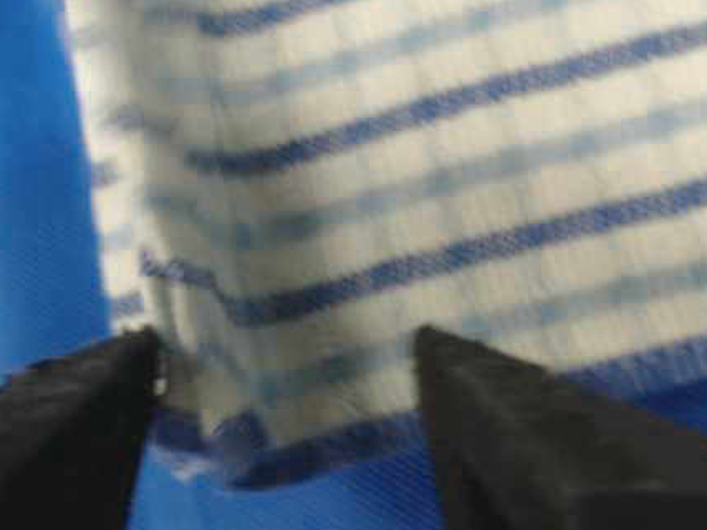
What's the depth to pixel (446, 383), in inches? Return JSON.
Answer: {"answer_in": 4.7}
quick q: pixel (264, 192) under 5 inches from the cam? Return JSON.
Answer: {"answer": false}
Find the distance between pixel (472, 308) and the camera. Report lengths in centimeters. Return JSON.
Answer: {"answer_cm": 17.3}
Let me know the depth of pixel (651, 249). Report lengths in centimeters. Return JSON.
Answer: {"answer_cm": 16.8}
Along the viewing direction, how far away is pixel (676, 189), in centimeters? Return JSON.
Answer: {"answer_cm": 16.7}
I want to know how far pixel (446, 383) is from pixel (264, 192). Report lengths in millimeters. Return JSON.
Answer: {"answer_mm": 72}
